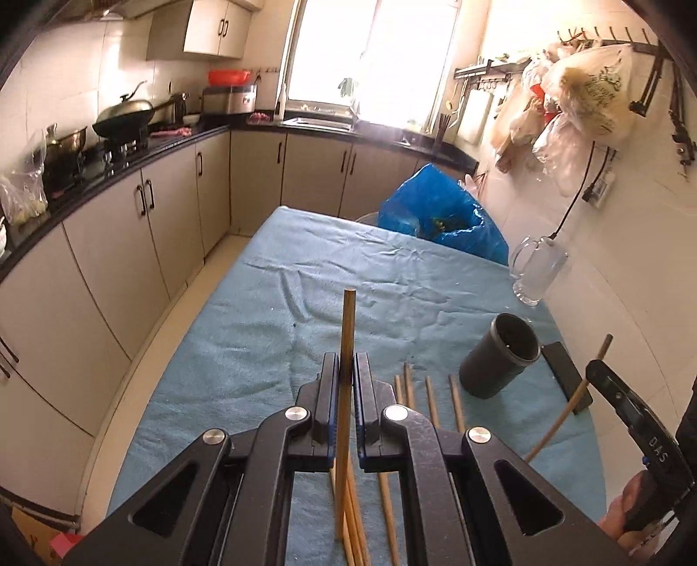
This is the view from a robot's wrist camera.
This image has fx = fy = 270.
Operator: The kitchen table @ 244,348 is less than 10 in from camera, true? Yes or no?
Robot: no
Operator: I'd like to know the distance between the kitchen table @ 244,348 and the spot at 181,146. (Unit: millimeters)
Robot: approx 1079 mm
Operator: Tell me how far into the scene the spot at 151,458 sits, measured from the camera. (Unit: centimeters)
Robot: 17.9 cm, roughly.
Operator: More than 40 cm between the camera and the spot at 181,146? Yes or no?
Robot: yes
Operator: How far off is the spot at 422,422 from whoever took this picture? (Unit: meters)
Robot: I'd say 0.073 m.
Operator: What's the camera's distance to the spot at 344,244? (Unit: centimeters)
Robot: Approximately 53.8 cm.
